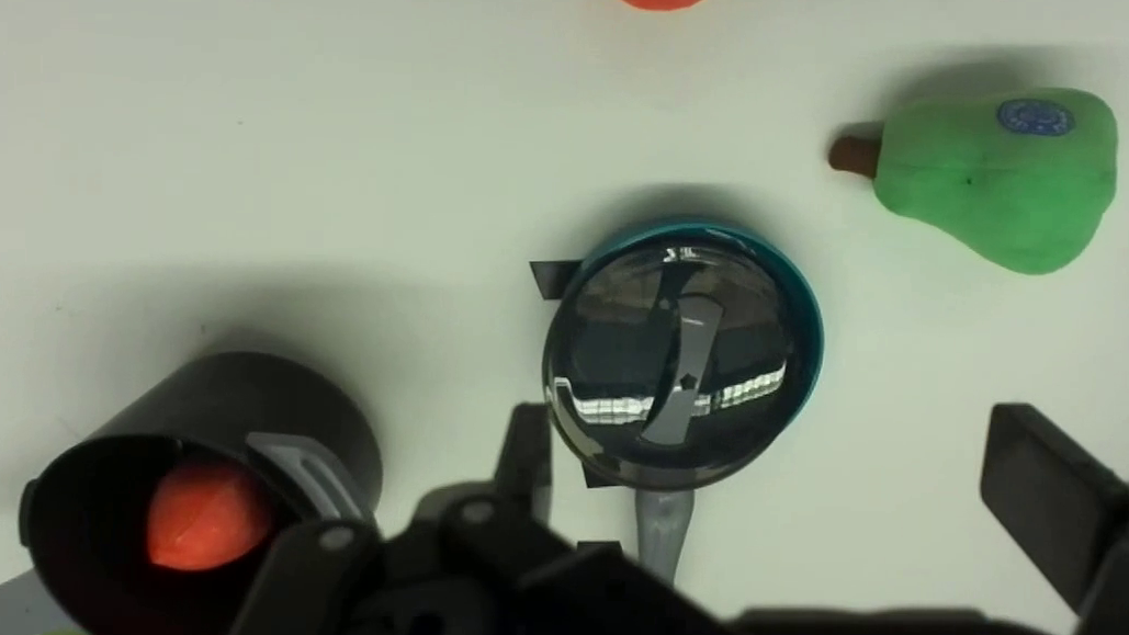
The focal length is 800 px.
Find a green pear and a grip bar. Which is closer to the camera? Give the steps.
Green pear: at (1001, 191), depth ≈ 28.5 cm
Grip bar: at (684, 374), depth ≈ 33.6 cm
Depths: 28.5 < 33.6
Closer to the camera: green pear
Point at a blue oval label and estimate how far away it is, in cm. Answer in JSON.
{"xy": [1036, 116], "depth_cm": 28.1}
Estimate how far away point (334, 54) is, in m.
0.311
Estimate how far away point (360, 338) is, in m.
0.362
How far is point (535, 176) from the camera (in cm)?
33.3
